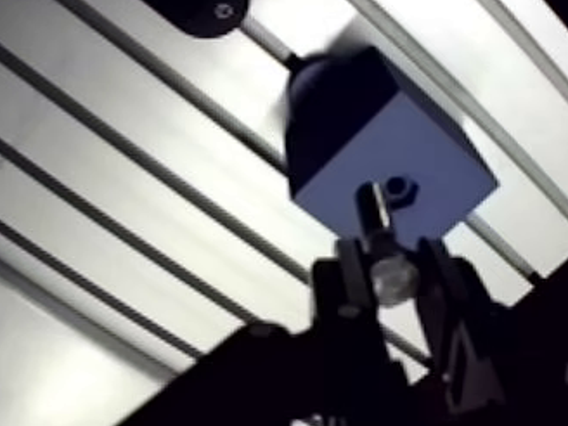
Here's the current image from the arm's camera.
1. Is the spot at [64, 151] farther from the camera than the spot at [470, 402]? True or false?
True
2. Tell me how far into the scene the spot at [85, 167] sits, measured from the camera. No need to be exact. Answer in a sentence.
The distance between the lens and the spot at [85, 167] is 38 cm.
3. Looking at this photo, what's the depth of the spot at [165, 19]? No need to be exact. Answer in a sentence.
The spot at [165, 19] has a depth from the camera of 34 cm.
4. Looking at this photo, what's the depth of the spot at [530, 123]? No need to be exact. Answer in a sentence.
As far as I can tell, the spot at [530, 123] is 38 cm from the camera.
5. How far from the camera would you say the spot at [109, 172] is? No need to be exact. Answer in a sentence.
The range from the camera to the spot at [109, 172] is 38 cm.
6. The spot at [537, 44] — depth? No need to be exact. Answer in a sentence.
The photo places the spot at [537, 44] at a depth of 35 cm.
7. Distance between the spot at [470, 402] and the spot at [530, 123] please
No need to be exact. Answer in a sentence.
The Euclidean distance from the spot at [470, 402] to the spot at [530, 123] measures 29 cm.
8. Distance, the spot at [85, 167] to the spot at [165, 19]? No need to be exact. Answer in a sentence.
The segment joining the spot at [85, 167] and the spot at [165, 19] has a length of 10 cm.
